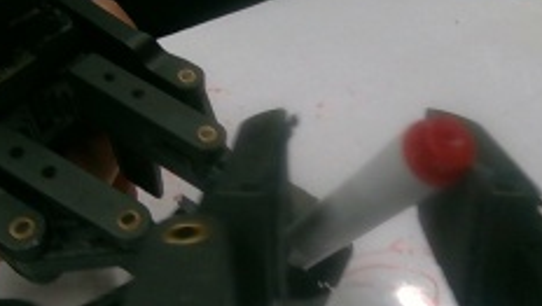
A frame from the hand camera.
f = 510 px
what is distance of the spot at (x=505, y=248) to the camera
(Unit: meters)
I'd say 0.076 meters.
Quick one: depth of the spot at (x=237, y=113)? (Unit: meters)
Close to 0.341 meters.
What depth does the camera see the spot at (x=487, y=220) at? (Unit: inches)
It's 2.9 inches away.
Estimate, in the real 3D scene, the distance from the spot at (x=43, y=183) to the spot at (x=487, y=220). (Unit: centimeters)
My estimate is 10.0 centimeters.
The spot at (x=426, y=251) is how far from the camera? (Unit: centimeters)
The depth is 21.9 centimeters.
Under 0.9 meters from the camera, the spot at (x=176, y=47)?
Yes
